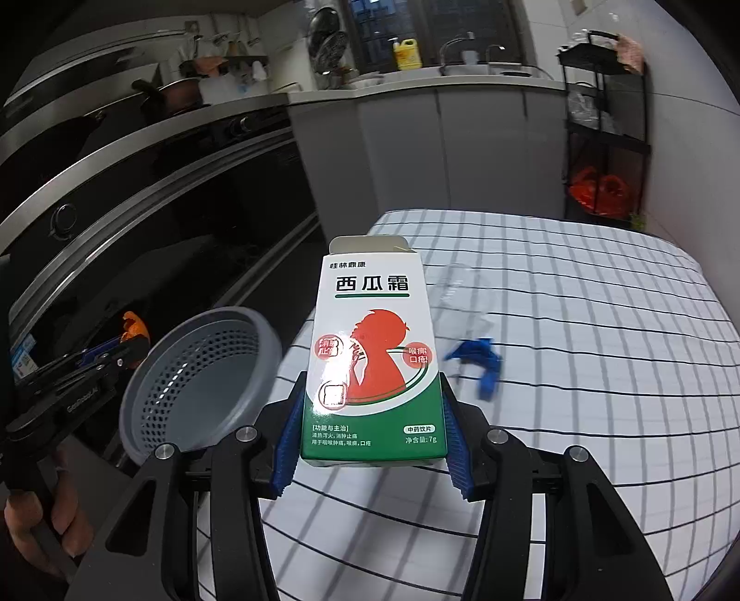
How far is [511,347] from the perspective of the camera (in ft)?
0.875

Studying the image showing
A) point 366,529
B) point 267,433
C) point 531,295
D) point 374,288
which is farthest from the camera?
point 531,295

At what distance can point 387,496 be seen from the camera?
0.607 ft

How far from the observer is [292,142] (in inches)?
27.75

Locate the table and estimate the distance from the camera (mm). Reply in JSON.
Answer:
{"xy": [601, 370], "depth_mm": 214}

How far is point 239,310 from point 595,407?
0.445 m

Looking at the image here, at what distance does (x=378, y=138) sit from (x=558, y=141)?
780 mm

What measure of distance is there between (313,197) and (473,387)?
80.2cm

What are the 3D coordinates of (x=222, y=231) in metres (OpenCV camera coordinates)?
(-0.331, -0.186, 0.549)

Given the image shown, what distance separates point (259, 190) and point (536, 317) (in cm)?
66.3

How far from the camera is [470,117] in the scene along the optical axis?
2.905 ft

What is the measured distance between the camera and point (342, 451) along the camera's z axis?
0.086m

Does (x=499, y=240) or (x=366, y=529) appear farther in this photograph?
(x=499, y=240)

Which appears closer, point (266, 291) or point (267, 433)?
point (267, 433)

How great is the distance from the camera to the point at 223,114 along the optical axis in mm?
448

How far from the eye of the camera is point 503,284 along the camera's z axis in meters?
0.343

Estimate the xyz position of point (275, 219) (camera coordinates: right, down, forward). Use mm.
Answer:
(-259, -258, 707)

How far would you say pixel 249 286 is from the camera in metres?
0.650
